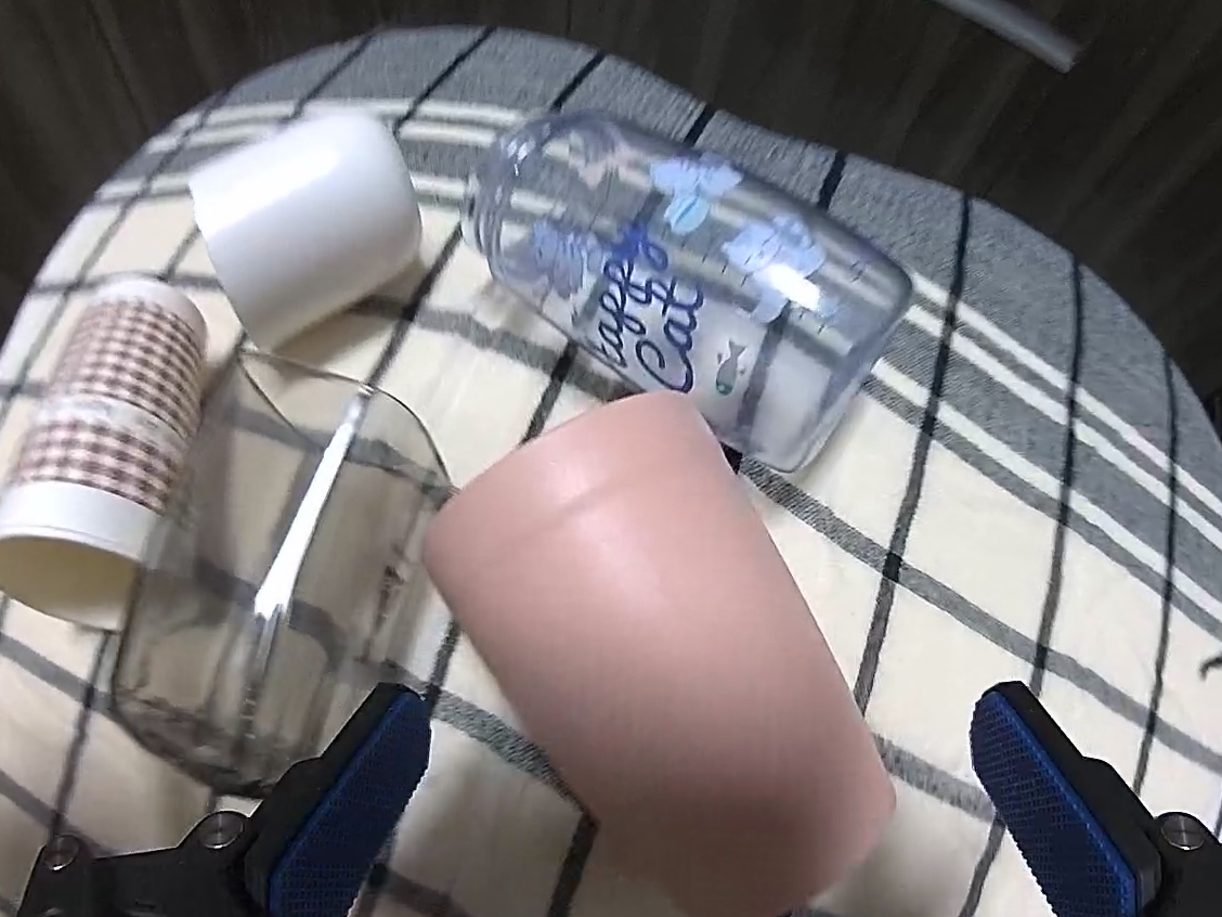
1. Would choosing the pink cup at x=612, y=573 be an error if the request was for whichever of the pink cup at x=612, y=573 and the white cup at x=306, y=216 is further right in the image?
no
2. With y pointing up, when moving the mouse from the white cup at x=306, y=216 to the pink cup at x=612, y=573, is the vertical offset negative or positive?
negative
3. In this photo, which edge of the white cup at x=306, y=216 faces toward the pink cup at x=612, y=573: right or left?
right
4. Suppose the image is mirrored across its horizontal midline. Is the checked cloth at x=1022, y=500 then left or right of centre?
right
